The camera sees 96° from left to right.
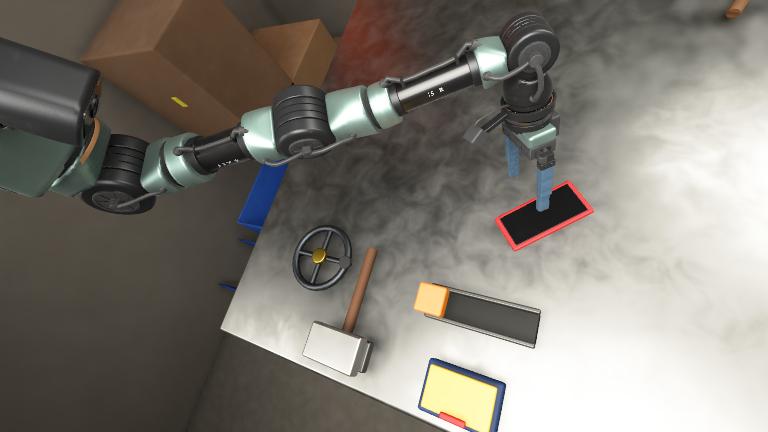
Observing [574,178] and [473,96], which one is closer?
[574,178]

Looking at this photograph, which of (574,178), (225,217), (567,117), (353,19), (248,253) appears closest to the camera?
(574,178)

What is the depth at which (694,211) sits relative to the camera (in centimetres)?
53.5

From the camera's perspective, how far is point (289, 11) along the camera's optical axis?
5.990 feet

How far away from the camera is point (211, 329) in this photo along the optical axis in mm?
1805

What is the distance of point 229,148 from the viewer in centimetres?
48.6

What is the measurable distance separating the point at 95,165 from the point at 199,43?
2.663 ft

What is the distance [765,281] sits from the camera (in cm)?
47.3

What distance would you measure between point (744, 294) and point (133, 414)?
2052mm

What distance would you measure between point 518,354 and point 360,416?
112.4cm

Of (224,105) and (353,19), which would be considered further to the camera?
(224,105)

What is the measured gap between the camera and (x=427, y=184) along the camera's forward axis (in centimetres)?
74.4

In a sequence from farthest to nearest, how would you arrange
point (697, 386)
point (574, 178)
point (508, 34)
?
point (574, 178) > point (697, 386) > point (508, 34)

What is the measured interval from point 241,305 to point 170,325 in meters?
1.064

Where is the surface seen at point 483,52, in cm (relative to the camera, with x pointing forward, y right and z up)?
(40.2, 11.5, 19.0)

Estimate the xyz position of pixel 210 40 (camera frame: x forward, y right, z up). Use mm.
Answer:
(1125, -563, 570)

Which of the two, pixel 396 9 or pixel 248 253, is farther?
pixel 248 253

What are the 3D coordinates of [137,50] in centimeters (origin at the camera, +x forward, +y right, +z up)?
(101.8, -72.4, 48.6)

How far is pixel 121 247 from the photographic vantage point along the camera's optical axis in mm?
1387

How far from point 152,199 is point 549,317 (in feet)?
2.127

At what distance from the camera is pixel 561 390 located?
51.8 cm

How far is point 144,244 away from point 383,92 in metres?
1.458

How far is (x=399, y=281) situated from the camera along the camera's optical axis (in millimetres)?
686
